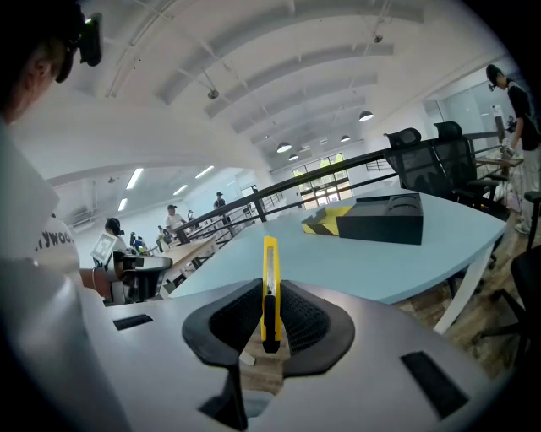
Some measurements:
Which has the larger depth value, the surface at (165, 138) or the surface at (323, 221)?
The surface at (165, 138).
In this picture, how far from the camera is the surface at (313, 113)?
395.0 cm.
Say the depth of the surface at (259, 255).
52.9 cm.
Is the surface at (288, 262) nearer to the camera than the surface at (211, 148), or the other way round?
The surface at (288, 262).
